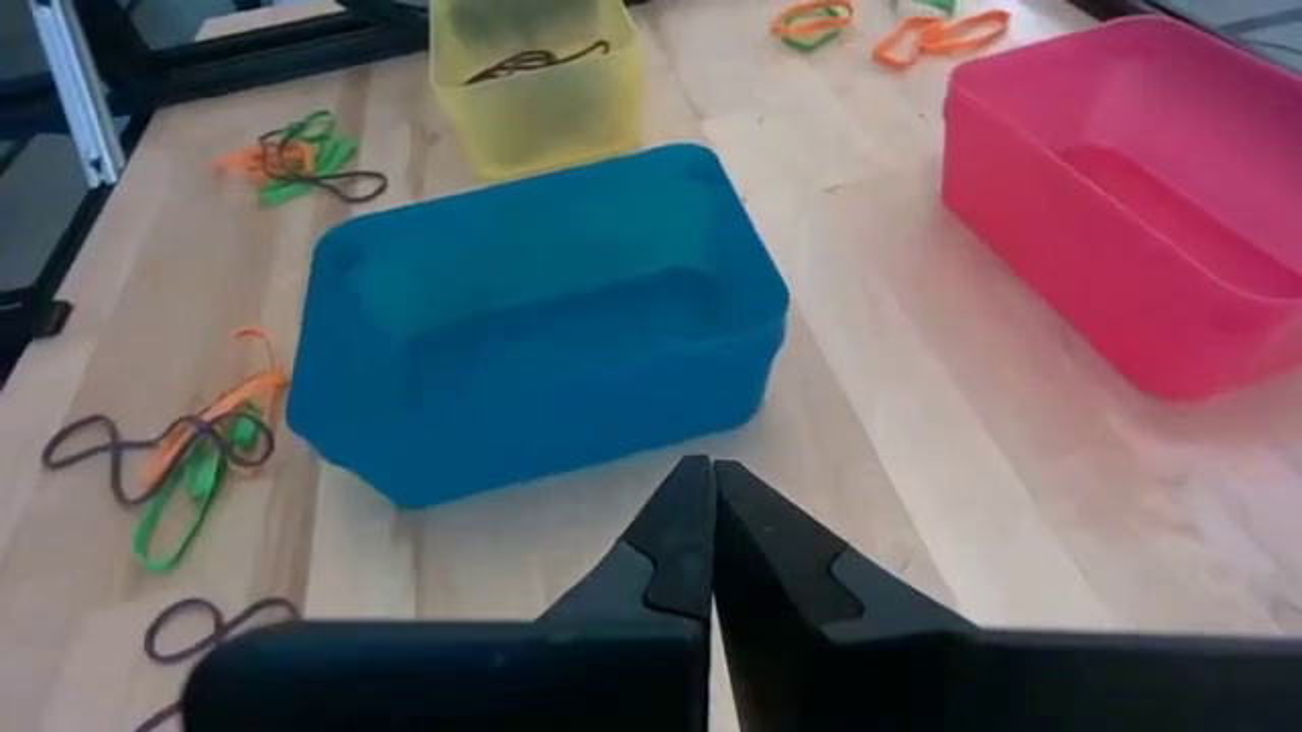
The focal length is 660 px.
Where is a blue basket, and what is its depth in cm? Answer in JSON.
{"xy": [544, 314], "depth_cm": 34.4}
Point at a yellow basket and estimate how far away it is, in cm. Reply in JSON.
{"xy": [550, 118], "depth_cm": 40.4}
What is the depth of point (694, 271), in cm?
35.0
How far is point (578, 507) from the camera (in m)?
0.271
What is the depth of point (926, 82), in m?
0.446
